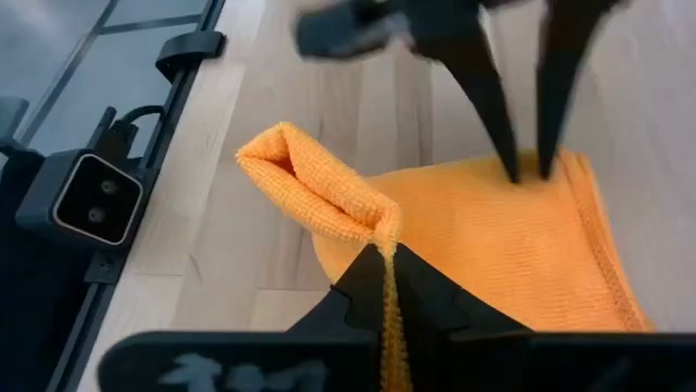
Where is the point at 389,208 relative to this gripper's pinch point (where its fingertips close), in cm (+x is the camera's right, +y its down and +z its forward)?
(0.2, -1.5, 0.0)

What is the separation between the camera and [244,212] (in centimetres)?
21.3

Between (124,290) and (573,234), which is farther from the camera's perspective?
(124,290)

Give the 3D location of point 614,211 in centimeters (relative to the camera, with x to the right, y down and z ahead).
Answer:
(12.8, 0.7, 16.9)

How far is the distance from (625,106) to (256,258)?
222 millimetres

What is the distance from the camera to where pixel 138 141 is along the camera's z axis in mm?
250

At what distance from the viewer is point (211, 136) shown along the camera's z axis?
0.809ft

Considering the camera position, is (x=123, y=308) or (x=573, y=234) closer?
(x=573, y=234)

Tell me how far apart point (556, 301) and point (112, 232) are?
0.763 ft

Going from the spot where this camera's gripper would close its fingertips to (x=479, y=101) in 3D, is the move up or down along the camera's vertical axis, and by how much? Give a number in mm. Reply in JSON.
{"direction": "up", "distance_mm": 60}

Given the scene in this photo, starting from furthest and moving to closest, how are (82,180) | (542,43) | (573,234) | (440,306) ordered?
1. (82,180)
2. (573,234)
3. (542,43)
4. (440,306)

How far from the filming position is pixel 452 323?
0.197ft

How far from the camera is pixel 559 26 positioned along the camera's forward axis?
0.127m

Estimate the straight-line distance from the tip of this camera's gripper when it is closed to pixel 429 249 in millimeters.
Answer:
65

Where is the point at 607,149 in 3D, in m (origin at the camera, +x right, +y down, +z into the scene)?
(0.136, -0.025, 0.184)

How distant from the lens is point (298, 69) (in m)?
0.260

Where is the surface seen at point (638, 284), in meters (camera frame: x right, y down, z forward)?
(0.127, 0.038, 0.153)

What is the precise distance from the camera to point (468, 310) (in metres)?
0.064

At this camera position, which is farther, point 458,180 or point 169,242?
point 169,242

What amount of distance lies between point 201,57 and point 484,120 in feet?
0.781

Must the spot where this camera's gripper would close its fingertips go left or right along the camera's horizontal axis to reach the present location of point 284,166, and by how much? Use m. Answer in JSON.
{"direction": "left", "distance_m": 0.032}

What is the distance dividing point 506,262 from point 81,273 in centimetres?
24.4

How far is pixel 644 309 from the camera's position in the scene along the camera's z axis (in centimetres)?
14.9

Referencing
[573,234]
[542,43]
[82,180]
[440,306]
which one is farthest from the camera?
[82,180]

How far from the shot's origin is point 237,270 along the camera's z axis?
196mm

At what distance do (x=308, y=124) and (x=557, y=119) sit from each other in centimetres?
14.5

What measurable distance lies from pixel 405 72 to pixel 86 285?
241 mm
